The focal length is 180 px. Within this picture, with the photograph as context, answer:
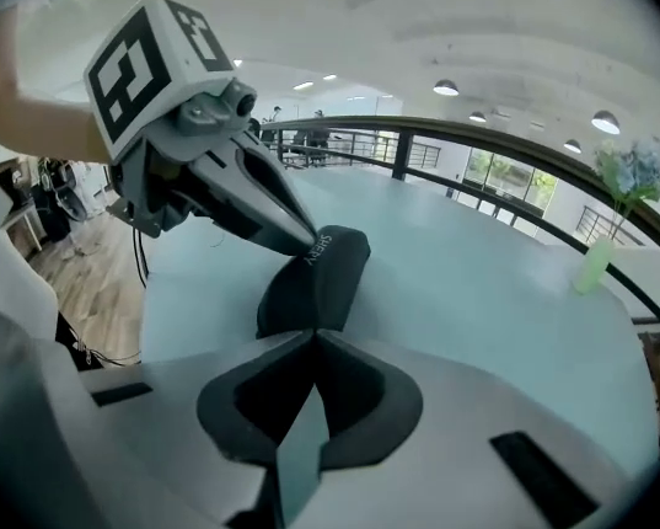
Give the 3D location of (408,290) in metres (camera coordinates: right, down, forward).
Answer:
(0.093, 0.033, 0.215)

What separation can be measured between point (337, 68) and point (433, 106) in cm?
303.4

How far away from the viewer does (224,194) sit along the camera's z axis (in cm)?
8.8

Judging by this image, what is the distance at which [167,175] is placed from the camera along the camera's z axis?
0.256 ft

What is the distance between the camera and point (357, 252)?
0.551ft

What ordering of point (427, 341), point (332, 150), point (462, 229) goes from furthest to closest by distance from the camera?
point (332, 150), point (462, 229), point (427, 341)

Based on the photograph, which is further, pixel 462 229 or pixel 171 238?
pixel 462 229

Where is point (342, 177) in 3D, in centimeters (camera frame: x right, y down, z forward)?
(4.7, -31.0, 61.9)

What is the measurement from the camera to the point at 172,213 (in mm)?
109

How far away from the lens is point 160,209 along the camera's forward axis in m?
0.092

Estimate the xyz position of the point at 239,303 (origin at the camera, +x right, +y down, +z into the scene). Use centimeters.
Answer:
(-9.3, 4.2, 17.9)

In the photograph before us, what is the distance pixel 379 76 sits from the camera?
3.098 m

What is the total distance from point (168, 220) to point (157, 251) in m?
0.177

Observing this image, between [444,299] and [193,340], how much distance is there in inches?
10.51

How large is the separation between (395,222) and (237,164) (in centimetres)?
32.5

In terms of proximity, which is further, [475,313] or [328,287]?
[475,313]

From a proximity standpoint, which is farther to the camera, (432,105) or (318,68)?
(432,105)

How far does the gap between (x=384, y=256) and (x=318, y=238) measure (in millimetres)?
145

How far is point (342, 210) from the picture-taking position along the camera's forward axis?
380 mm

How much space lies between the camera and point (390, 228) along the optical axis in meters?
0.338

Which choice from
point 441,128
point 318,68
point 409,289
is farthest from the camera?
point 318,68

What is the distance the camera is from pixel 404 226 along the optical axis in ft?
1.132

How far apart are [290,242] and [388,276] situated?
0.150 meters
